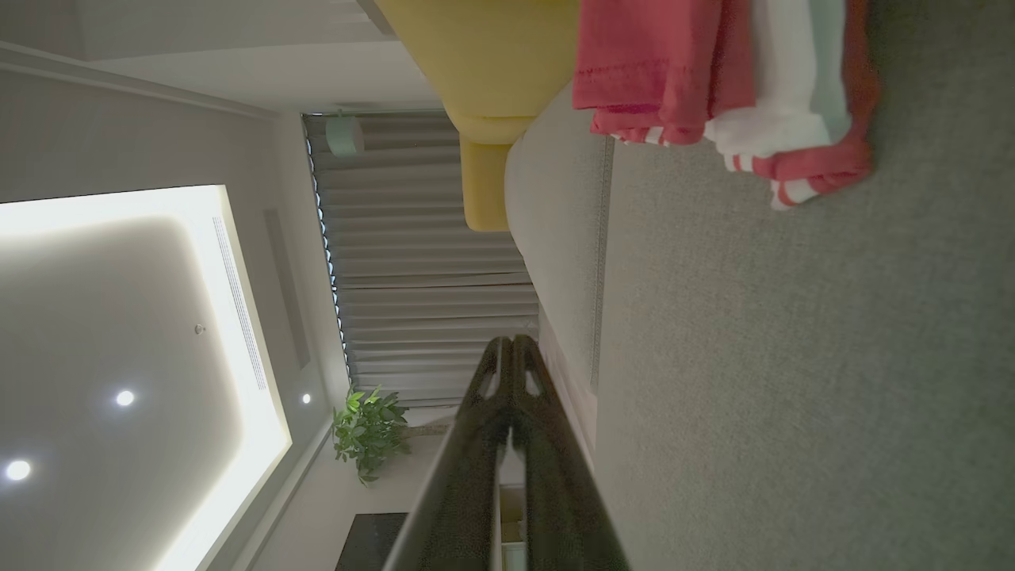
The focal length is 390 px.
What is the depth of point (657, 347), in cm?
25.6
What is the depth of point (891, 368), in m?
0.11
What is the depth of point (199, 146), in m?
2.43
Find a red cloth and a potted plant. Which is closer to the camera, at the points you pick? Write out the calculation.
Red cloth: at (685, 62), depth ≈ 12.4 cm
Potted plant: at (368, 425), depth ≈ 330.5 cm
Compare the depths: 12.4 < 330.5
Closer: red cloth
